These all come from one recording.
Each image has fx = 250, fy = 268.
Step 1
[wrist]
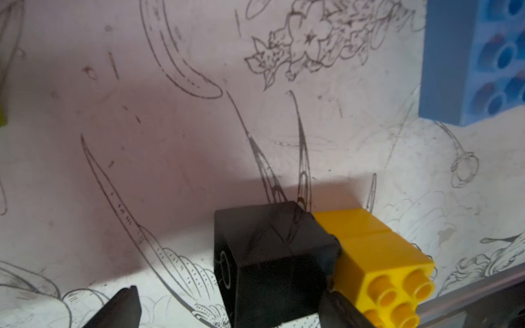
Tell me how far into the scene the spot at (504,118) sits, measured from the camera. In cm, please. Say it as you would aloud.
Fifteen centimetres.
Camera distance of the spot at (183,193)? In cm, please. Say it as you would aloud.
Ten centimetres.
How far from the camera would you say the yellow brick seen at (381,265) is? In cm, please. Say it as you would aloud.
Ten centimetres.
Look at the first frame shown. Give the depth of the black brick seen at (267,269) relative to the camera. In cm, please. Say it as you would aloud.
Eight centimetres.
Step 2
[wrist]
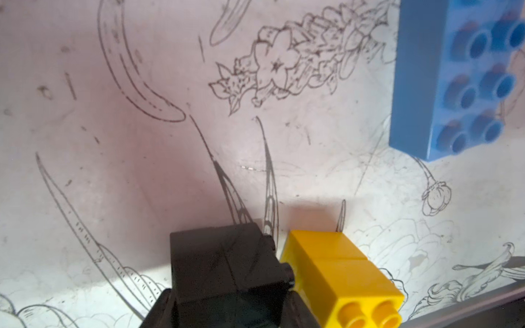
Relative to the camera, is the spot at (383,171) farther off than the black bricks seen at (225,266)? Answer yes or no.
Yes.
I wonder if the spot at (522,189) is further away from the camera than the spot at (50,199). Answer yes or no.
Yes.
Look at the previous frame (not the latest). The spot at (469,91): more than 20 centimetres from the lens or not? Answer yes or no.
No.
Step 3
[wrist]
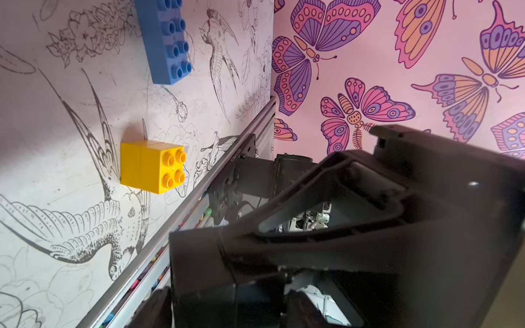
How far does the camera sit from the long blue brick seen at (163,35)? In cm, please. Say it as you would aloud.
Eighteen centimetres.
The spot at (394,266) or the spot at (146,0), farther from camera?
The spot at (146,0).
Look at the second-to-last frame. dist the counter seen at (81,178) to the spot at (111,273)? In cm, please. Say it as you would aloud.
Four centimetres.
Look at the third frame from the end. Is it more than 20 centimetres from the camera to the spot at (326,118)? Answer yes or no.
No.
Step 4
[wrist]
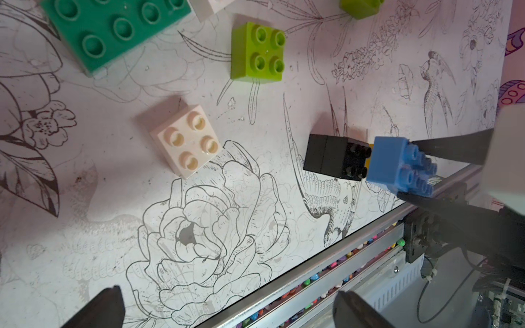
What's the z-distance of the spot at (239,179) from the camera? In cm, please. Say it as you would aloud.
Nineteen centimetres.
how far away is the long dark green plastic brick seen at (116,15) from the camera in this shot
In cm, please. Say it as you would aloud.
Eleven centimetres.
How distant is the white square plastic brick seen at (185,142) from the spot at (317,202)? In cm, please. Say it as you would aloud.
Sixteen centimetres.
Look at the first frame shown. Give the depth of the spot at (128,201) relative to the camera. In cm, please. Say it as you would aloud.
Nine centimetres.
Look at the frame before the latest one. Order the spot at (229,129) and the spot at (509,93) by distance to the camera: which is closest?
The spot at (229,129).
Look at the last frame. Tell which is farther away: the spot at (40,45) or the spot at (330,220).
The spot at (330,220).
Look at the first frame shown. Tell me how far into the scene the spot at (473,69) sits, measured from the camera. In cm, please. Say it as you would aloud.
Ten centimetres.
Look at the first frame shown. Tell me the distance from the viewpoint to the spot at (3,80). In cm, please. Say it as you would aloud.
Six centimetres.
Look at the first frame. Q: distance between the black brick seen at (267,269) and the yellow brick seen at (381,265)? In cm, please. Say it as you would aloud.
Four centimetres.
